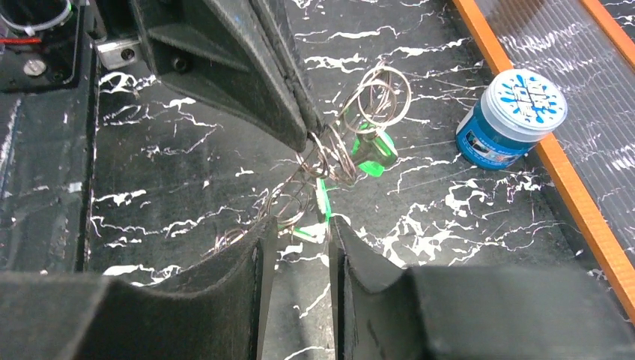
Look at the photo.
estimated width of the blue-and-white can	0.061 m.
